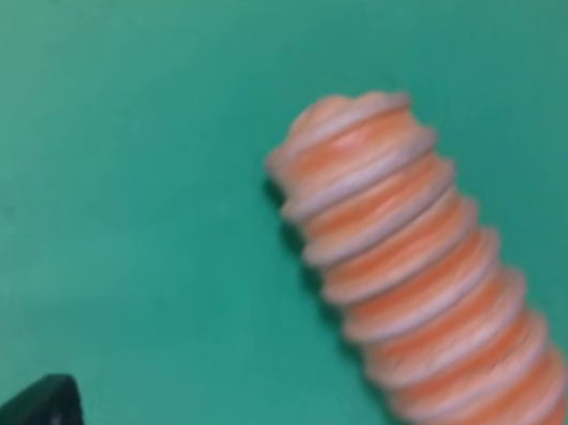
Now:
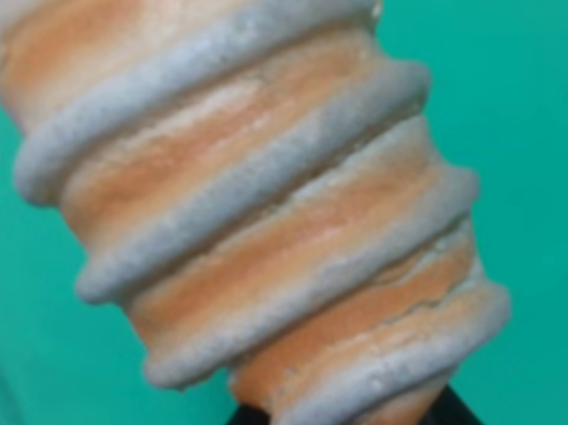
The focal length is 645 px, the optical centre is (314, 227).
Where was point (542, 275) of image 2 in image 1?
out of view
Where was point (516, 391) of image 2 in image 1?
out of view
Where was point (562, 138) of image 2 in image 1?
out of view
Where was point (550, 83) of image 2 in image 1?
out of view
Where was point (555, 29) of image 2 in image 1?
out of view
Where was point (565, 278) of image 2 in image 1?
out of view
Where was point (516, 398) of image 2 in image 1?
out of view
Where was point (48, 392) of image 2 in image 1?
out of view
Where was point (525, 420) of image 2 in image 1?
out of view
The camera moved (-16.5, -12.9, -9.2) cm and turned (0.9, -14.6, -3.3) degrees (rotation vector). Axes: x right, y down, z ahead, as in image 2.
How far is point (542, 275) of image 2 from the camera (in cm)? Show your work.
Match in image 1: out of view, so can't triangulate
Depth: about 31.6 cm
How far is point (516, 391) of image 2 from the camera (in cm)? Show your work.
Match in image 1: out of view, so can't triangulate
Depth: about 32.4 cm
